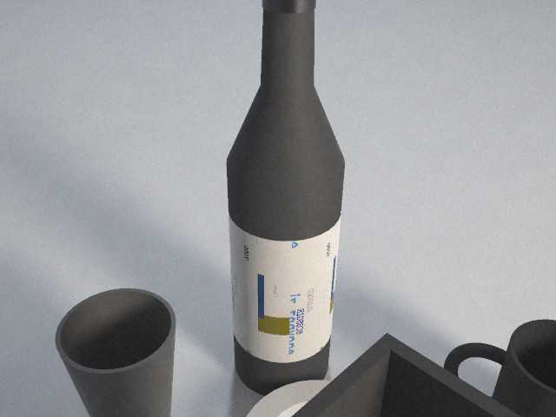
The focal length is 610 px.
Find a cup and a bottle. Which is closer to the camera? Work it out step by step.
Cup: pixel (118, 343), depth ≈ 44.3 cm
Bottle: pixel (284, 212), depth ≈ 36.8 cm
Comparison: 36.8 < 44.3
Closer: bottle
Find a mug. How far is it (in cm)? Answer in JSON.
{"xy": [512, 375], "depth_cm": 39.2}
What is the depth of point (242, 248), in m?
0.398
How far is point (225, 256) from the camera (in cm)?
60.6
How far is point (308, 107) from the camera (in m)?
0.355
